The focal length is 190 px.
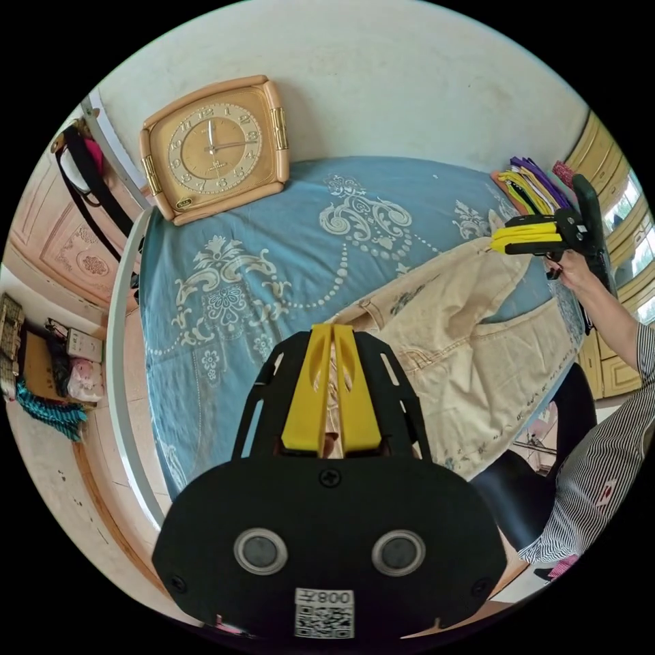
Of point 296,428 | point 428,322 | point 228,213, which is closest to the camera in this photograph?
point 296,428

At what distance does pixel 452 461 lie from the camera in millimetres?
284

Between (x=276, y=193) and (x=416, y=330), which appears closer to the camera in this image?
(x=416, y=330)

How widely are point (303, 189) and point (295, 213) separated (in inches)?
4.28

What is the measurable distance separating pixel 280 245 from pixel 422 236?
362 mm

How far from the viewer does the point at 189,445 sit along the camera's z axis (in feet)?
0.93

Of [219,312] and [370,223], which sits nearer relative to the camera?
[219,312]

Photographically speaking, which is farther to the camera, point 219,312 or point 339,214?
point 339,214

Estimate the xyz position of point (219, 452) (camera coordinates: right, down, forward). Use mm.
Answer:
(-208, 227, 287)

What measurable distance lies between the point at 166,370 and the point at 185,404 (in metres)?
0.09

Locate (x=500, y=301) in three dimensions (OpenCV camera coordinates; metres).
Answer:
(0.465, -0.083, 0.395)

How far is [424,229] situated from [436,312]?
258mm

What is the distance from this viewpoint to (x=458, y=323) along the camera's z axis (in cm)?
34.5

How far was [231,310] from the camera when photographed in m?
0.36

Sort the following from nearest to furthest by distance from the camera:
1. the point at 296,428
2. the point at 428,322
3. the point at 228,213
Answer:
the point at 296,428 → the point at 428,322 → the point at 228,213

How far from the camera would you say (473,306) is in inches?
14.59

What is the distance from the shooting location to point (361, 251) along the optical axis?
411mm

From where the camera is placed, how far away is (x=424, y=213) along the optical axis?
45.8 cm

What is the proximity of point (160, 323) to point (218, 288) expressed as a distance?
170mm

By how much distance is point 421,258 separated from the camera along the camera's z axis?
416 mm

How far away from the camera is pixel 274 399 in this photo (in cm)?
7.5

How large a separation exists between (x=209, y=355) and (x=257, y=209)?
0.39m

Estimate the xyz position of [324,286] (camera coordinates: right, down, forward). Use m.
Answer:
(-0.010, -0.094, 0.384)
